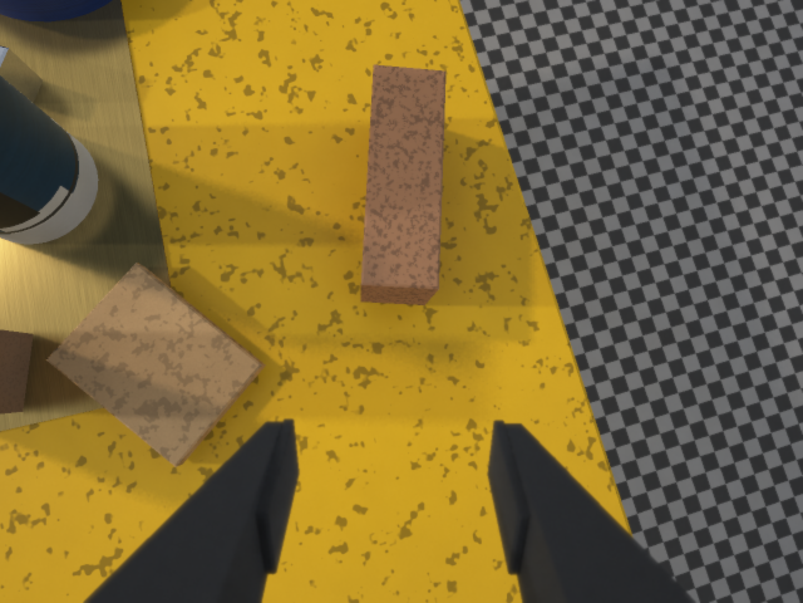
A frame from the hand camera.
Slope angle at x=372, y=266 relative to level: 0°
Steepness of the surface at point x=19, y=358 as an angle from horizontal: 90°
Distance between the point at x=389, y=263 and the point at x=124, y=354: 4 inches
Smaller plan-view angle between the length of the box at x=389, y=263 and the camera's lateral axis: 87°
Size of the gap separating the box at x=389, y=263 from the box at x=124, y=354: 2 inches
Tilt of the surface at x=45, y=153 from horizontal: 90°
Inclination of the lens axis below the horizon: 80°
